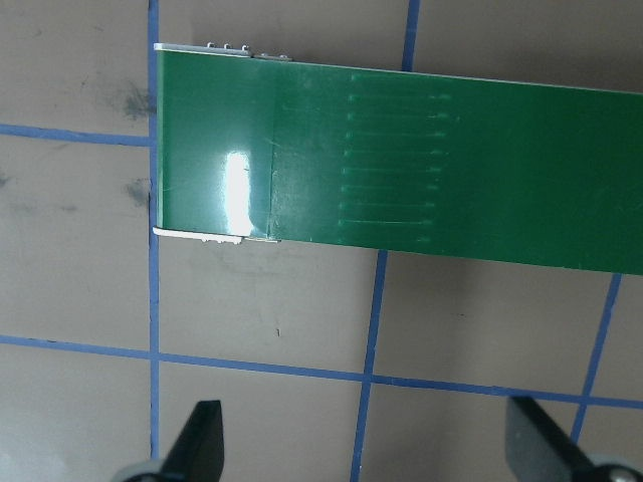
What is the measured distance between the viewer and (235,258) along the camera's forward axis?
492 mm

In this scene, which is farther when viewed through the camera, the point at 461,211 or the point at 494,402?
the point at 494,402

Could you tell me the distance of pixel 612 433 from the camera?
0.520 m

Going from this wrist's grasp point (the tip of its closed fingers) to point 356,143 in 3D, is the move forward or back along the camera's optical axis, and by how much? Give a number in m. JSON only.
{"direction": "forward", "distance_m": 0.228}

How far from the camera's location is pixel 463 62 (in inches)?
17.12

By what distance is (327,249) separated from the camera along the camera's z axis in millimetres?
485

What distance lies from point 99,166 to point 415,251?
0.329 meters

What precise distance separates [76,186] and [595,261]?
19.82 inches

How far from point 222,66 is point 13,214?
296 millimetres

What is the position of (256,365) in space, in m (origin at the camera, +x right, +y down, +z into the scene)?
(-0.078, 0.140, 0.521)

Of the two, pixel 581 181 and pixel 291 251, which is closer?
pixel 581 181

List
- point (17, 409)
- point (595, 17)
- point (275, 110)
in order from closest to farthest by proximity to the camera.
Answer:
point (275, 110)
point (595, 17)
point (17, 409)

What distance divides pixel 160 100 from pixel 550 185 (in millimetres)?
334

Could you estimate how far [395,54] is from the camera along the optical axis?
0.436m

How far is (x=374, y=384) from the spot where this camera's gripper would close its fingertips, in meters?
0.376

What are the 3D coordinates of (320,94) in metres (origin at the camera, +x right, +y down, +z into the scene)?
(-0.004, -0.119, 0.381)

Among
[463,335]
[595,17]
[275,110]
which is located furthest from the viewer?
[463,335]

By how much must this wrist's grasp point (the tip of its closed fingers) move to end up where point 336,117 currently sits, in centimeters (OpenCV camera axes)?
(-0.3, -16.0, 22.4)

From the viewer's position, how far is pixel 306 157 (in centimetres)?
39.3

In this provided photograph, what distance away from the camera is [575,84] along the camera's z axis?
435 millimetres

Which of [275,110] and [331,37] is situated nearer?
[275,110]

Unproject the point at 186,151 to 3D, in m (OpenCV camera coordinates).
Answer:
(-0.119, -0.076, 0.397)

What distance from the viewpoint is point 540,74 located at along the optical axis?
17.09 inches

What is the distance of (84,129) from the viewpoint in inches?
18.40

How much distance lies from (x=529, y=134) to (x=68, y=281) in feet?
1.591

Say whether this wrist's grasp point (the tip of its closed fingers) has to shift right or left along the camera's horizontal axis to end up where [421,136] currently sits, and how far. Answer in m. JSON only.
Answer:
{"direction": "right", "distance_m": 0.067}

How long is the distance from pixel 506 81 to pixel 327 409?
385 millimetres
